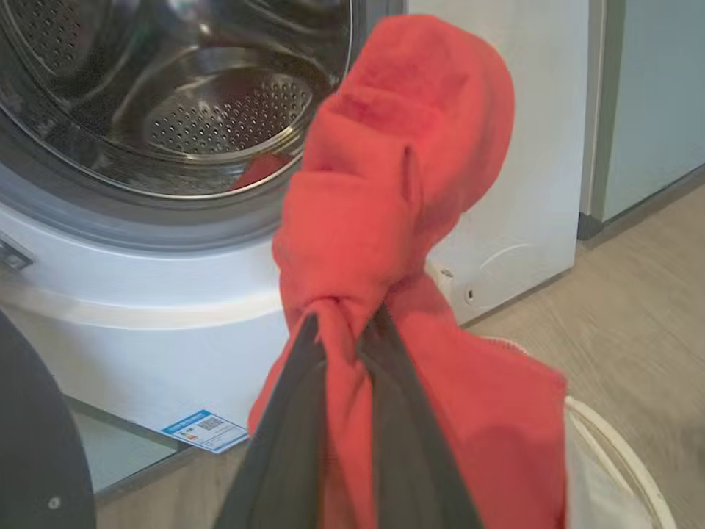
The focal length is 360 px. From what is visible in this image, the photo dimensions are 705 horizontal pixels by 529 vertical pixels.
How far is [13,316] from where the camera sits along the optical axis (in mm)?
311

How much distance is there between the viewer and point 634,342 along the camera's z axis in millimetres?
458

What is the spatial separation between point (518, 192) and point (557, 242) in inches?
5.07

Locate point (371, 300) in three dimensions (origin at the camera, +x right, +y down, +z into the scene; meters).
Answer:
(0.005, 0.010, 0.100)

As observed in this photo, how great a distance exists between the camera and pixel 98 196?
0.300 meters

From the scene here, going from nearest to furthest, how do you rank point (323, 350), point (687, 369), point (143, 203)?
point (323, 350), point (143, 203), point (687, 369)

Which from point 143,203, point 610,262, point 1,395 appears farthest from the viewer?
point 610,262

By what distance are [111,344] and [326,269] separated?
361 mm

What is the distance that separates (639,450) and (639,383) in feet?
0.260

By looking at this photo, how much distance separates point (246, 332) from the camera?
0.404 m

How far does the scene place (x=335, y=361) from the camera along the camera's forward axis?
87 mm

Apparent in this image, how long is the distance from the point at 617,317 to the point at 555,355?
0.328ft

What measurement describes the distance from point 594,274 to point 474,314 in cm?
20.2

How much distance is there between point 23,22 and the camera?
403 mm

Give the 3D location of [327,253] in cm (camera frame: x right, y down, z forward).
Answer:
(-0.7, -0.3, 9.7)

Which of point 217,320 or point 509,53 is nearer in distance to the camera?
point 509,53

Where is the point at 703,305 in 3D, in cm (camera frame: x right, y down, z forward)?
(45.9, 5.4, 44.9)

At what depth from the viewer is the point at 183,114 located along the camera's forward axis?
21.29 inches

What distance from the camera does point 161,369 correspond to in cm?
40.8

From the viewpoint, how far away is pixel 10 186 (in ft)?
0.835

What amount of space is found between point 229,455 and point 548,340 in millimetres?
536

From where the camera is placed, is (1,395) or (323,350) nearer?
(323,350)
